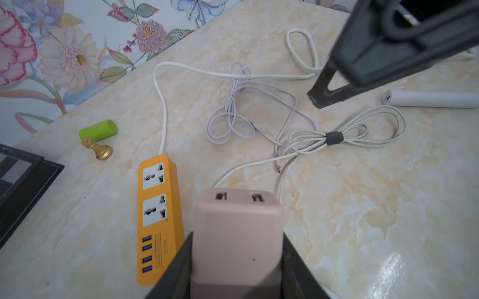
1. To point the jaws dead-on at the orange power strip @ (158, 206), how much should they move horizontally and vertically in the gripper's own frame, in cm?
10.8 cm to the left; 8.6 cm down.
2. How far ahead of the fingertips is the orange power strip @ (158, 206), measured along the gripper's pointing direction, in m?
0.107 m.
